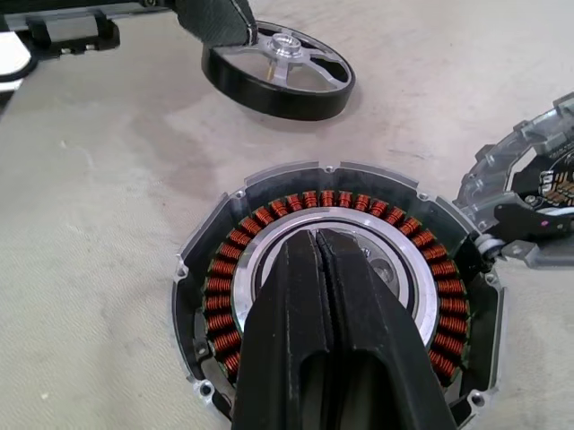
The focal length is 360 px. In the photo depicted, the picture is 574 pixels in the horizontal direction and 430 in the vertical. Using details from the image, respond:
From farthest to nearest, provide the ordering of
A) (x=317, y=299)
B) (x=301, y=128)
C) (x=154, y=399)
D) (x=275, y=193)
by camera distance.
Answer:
(x=301, y=128) → (x=275, y=193) → (x=154, y=399) → (x=317, y=299)

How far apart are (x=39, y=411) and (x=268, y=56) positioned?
0.172m

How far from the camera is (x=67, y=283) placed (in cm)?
12.6

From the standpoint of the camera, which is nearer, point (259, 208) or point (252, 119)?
point (259, 208)

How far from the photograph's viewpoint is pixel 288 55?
0.598ft

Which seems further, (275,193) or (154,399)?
(275,193)

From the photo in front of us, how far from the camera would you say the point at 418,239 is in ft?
0.391

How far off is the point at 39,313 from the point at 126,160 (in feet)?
0.245

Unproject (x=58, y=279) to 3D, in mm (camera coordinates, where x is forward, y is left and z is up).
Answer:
(127, 81, -24)

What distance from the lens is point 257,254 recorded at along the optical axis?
118mm

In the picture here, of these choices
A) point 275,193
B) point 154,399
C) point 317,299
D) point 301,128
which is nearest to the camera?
point 317,299

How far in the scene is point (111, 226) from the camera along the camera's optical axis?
0.465ft

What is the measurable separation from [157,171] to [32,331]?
0.078 meters

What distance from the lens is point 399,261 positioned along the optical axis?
0.380ft

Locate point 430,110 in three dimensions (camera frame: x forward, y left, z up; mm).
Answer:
(200, -84, 58)

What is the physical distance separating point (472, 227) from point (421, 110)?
0.359 ft

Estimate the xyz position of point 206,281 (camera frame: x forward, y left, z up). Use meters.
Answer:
(0.111, 0.024, -0.021)

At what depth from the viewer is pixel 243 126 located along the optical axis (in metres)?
0.182

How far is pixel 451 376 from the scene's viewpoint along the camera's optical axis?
3.91 inches

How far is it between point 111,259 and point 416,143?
0.149 metres

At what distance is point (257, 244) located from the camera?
120 millimetres

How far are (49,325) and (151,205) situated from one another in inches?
2.21
